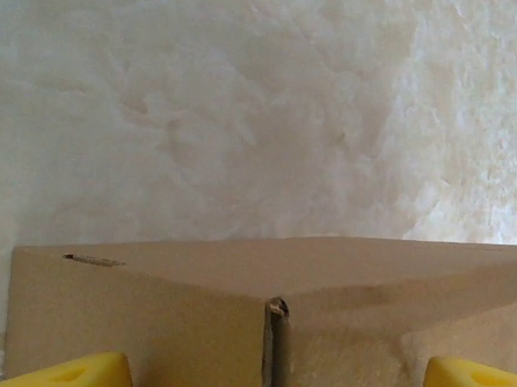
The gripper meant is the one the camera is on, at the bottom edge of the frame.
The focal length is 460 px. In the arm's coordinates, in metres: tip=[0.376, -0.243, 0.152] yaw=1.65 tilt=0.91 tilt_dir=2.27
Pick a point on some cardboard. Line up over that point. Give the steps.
Cardboard: pixel (277, 352)
Spot straight below the gripper: (277, 377)
Error right in the picture ~ -0.015 m
Error up in the picture ~ 0.011 m
Picture right, in the arm's axes = (cos(yaw), sin(yaw)) = (cos(1.65), sin(1.65)) = (-0.079, 0.997)
Picture up, in the arm's axes = (-sin(yaw), cos(yaw)) = (-0.997, -0.079)
Move = error right * picture right + error up * picture up = -0.015 * (-0.079, 0.997) + 0.011 * (-0.997, -0.079) = (-0.010, -0.016) m
Goal = tip + move = (0.376, -0.243) + (-0.010, -0.016) = (0.366, -0.259) m
Length of the move = sqrt((-0.010)**2 + (-0.016)**2) = 0.019 m
Lined up before moving (within 0.02 m)? 0.019 < 0.02, so yes
